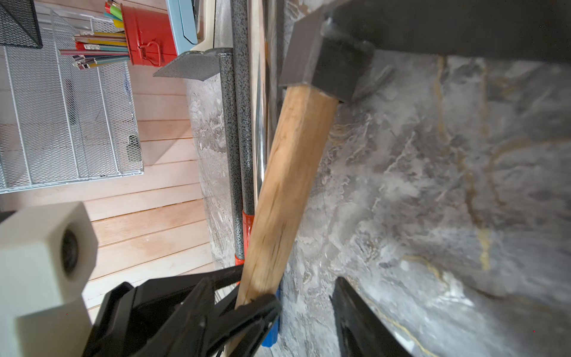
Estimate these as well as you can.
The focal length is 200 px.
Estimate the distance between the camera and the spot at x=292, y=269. 20.0 cm
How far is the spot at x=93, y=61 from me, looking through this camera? 35.6 cm
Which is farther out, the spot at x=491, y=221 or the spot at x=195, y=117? the spot at x=195, y=117
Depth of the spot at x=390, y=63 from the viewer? 9.2 cm
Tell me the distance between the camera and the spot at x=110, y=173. 49.3 cm
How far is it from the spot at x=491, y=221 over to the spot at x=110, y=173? 64.2 cm
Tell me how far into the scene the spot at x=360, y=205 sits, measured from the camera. 11.9 cm
